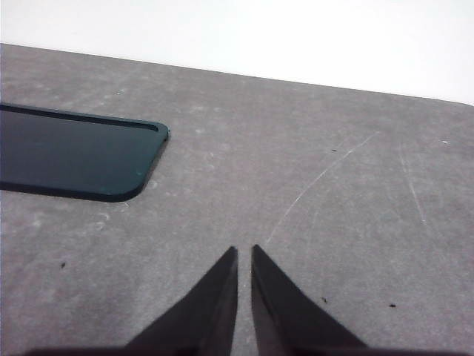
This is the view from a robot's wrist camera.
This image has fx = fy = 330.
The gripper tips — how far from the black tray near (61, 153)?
It measures 31.2 cm.

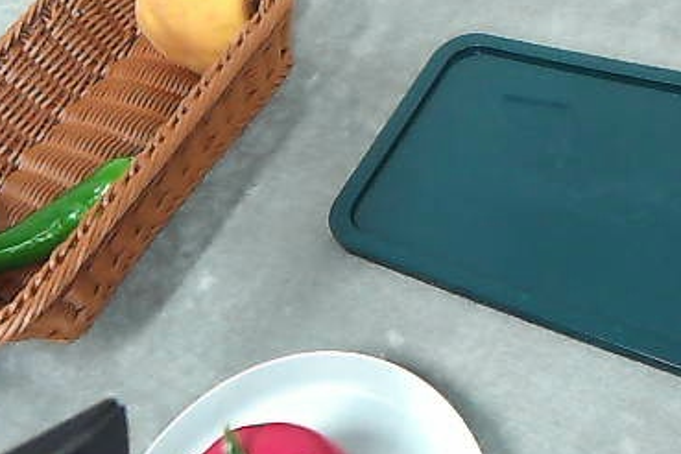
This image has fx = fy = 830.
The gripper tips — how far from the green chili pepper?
It measures 41.9 cm.

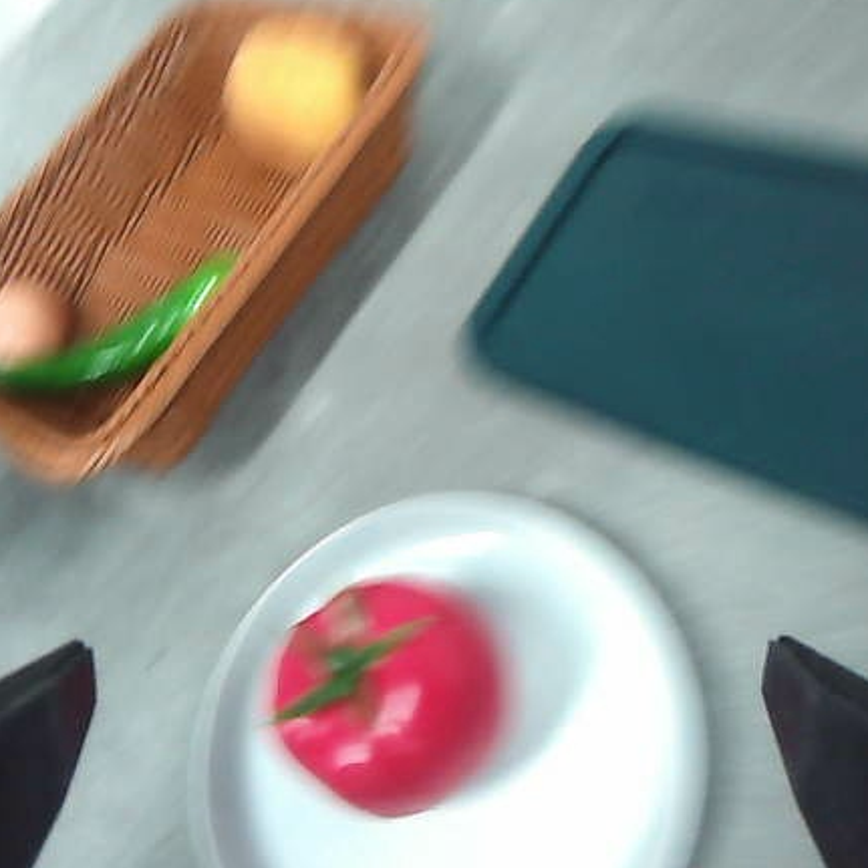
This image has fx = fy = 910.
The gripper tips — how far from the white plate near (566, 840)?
It measures 21.1 cm.

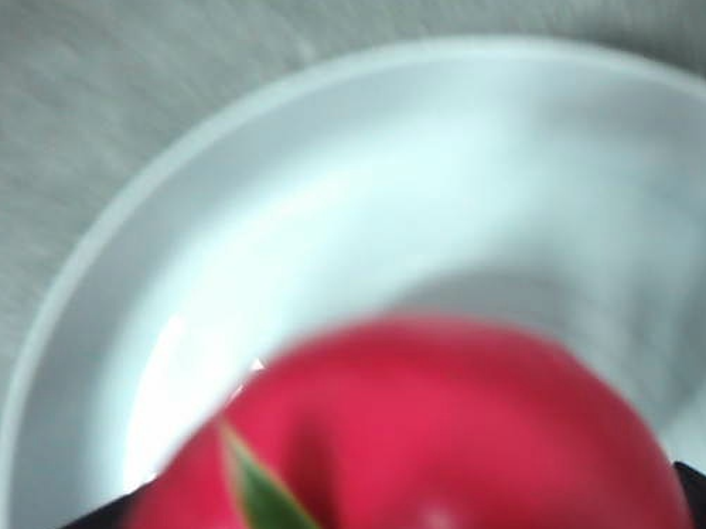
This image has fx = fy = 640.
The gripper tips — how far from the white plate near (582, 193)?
It measures 6.5 cm.

